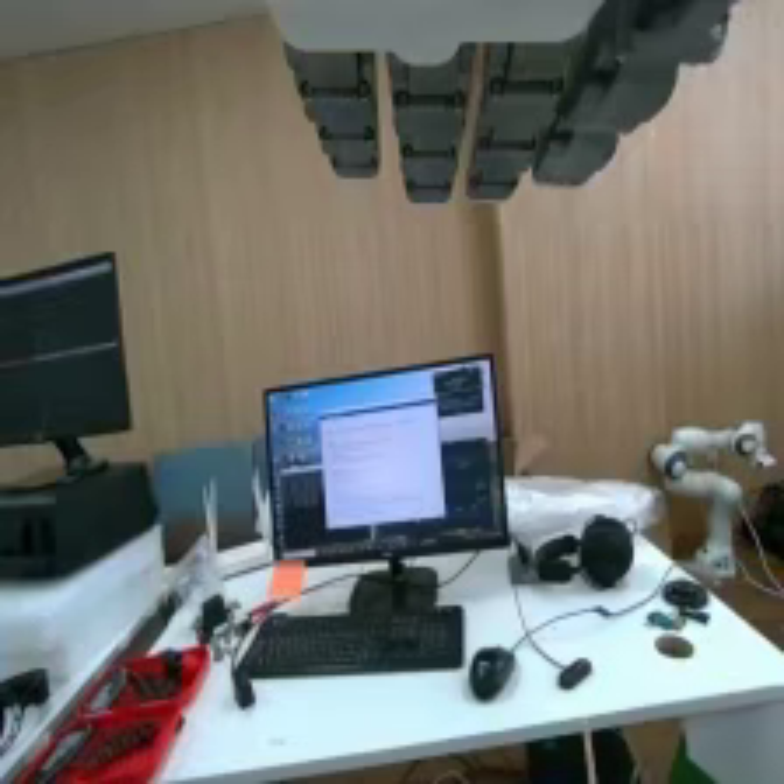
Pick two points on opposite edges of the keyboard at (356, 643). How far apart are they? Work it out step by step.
True size ≈ 42.4 cm
Endpoints: (249, 650), (462, 637)
Size in the image = √((462 - 249)² + (650 - 637)²) = 213 px
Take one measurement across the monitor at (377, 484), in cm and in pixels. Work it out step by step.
True size ≈ 52.2 cm
Endpoints: (270, 493), (500, 475)
Size in the image = √((500 - 270)² + (493 - 475)²) = 231 px
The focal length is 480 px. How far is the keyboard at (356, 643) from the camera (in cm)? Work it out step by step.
Distance from the camera = focal length × true size / size in the image = 480 × 42.4 / 213 = 95.5 cm
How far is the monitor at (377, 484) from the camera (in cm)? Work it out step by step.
Distance from the camera = focal length × true size / size in the image = 480 × 52.2 / 231 = 108.5 cm
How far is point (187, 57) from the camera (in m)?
2.545
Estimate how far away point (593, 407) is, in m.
2.496
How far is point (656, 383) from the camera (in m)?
2.492
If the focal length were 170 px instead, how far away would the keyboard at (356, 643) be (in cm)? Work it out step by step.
Distance from the camera = focal length × true size / size in the image = 170 × 42.4 / 213 = 33.8 cm
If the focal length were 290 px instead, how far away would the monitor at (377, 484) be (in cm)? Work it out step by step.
Distance from the camera = focal length × true size / size in the image = 290 × 52.2 / 231 = 65.5 cm
